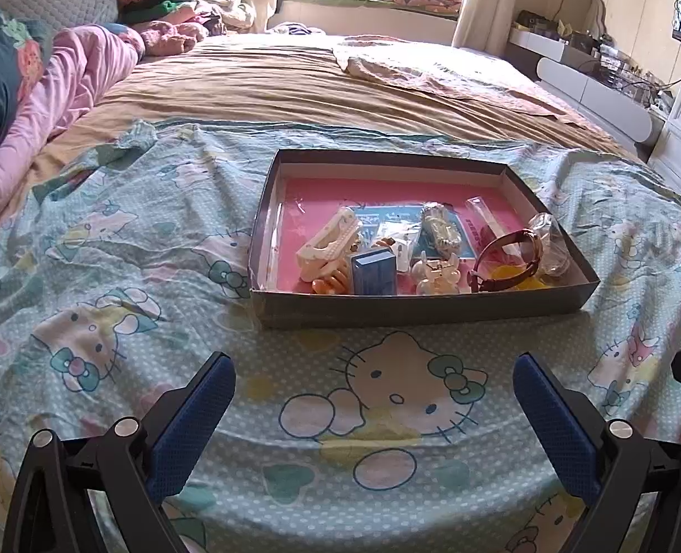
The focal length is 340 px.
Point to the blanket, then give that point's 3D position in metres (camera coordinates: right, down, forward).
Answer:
(94, 298), at (-0.216, 0.021, 0.244)

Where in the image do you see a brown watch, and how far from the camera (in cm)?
[507, 259], 30.0 cm

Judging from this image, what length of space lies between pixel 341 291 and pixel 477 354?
0.115 meters

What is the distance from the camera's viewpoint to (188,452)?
7.6 cm

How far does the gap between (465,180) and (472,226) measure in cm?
10.0

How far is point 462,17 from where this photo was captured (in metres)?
2.012

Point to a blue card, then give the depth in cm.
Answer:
(390, 217), 35.1 cm

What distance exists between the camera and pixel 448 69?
0.945m

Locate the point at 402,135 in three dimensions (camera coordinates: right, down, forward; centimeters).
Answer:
(9.8, -23.0, 51.9)

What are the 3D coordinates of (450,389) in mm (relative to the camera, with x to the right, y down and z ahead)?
(75, 79, 219)

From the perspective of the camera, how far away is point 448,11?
2.078m

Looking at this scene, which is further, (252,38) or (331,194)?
(252,38)

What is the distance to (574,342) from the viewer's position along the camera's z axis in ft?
0.804

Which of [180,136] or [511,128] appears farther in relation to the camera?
[511,128]

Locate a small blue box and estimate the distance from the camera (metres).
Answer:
(373, 270), 0.239 metres

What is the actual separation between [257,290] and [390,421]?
128mm

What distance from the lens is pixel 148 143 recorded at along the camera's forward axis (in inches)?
17.84

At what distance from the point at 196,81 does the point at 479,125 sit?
0.706m

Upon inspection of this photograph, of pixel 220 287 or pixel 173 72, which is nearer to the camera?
pixel 220 287

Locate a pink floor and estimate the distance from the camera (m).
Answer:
(317, 200), 0.368 m

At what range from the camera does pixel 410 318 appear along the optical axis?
0.247m

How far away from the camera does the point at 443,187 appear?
41.0 centimetres
